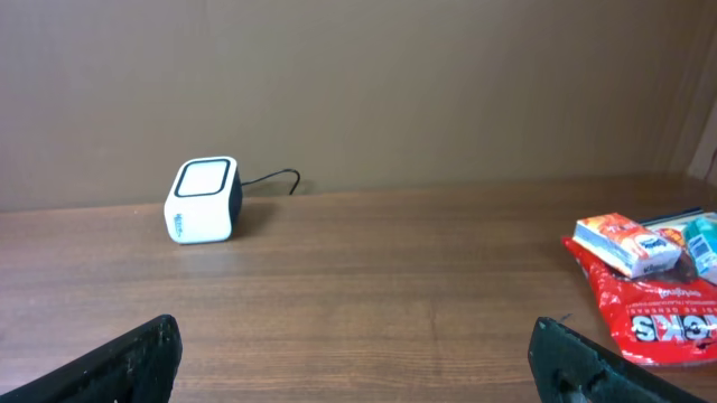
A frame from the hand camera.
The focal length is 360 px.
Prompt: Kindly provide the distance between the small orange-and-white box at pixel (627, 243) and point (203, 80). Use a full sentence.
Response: The direct distance between the small orange-and-white box at pixel (627, 243) and point (203, 80) works out to 59.8 cm.

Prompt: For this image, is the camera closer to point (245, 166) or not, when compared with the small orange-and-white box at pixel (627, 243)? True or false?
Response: false

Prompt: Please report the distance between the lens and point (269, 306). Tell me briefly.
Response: Along the camera's viewing axis, point (269, 306) is 38.4 cm out.

